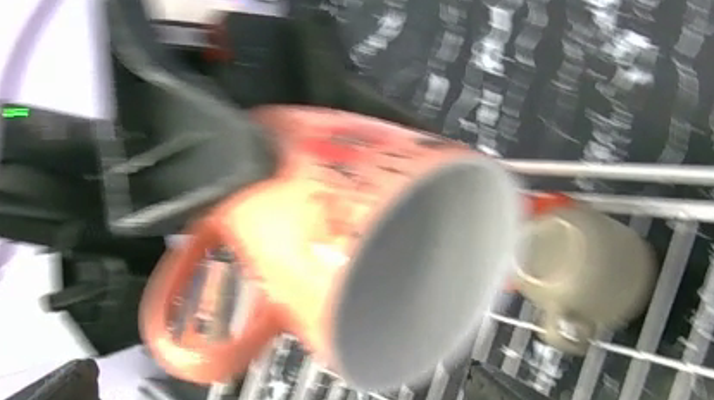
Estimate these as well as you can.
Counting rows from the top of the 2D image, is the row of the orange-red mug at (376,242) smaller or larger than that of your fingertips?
smaller
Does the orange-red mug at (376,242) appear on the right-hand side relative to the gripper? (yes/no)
yes
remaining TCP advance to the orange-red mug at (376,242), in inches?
2.0 inches
